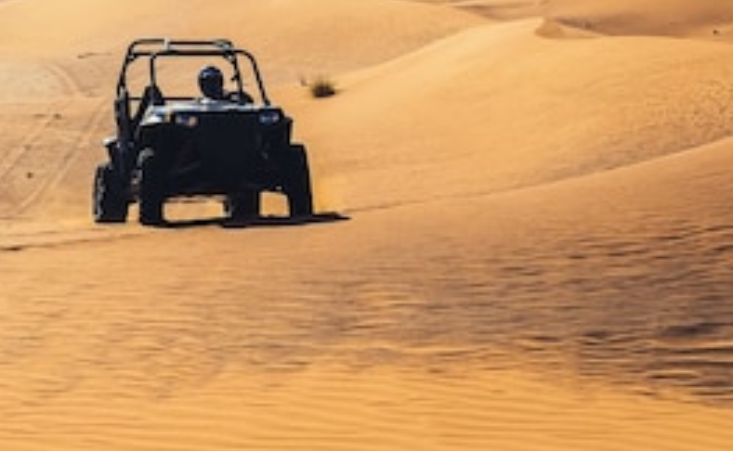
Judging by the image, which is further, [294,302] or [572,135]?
[572,135]

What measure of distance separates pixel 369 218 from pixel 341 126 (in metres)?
9.25

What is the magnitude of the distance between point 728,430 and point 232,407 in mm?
2543

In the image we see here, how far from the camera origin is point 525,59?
24803mm

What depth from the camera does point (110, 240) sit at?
520 inches

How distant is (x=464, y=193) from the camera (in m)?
17.4

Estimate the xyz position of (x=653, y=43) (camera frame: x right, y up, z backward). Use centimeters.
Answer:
(463, 298, -2493)

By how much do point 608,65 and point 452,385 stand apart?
1553cm

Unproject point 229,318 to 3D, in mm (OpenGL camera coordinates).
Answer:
(-905, -620, -9963)

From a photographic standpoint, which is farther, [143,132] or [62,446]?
[143,132]

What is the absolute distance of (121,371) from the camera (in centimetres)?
868

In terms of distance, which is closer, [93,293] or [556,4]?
[93,293]

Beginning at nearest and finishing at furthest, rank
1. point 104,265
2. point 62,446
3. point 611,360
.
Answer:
point 62,446 → point 611,360 → point 104,265

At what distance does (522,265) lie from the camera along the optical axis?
1129 centimetres

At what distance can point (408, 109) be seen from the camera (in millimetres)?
23582

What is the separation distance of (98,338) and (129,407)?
1.57 metres

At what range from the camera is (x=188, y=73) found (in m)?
30.0

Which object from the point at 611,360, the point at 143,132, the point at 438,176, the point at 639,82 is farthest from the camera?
the point at 639,82

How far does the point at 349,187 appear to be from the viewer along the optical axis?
18326mm

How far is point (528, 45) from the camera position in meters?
25.7

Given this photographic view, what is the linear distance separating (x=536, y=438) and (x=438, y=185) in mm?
10539

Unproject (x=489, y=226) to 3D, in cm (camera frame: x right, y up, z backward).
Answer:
(101, -1, -1270)

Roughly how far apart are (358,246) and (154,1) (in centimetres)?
2820
